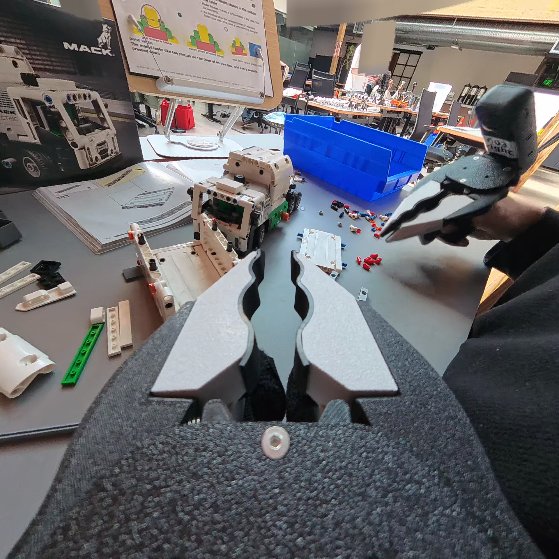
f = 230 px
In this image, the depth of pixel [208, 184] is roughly 25.6 cm.
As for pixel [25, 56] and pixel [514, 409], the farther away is pixel [25, 56].
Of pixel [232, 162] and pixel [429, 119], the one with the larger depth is pixel [429, 119].
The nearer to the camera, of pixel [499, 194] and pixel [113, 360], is pixel [113, 360].
